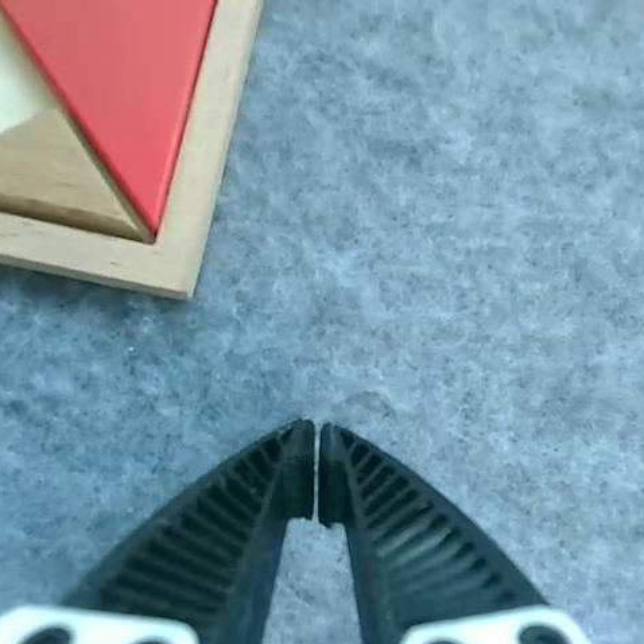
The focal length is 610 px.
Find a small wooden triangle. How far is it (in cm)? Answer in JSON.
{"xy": [35, 171], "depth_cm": 13.3}
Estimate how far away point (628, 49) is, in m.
0.176
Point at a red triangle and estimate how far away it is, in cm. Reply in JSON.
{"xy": [119, 59], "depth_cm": 14.0}
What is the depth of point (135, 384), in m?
0.137
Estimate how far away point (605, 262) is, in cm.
16.0
